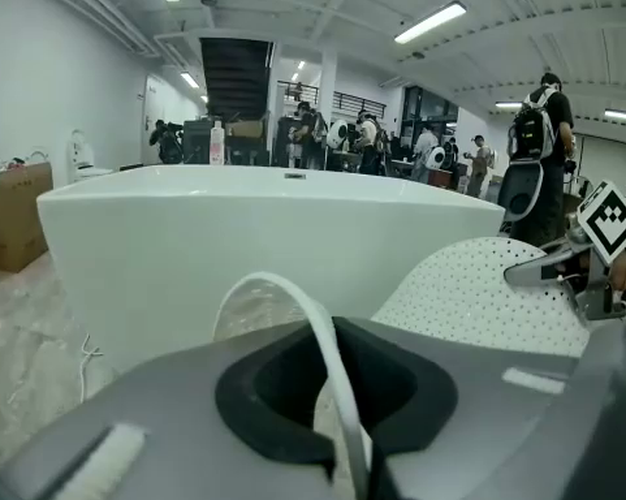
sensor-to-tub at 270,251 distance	1.4 feet.
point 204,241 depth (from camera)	1.2 feet.
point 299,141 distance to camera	8.4 feet.
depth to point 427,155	9.3 feet.
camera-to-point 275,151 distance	11.2 feet.
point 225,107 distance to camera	12.1 feet.
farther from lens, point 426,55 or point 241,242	Point 426,55.
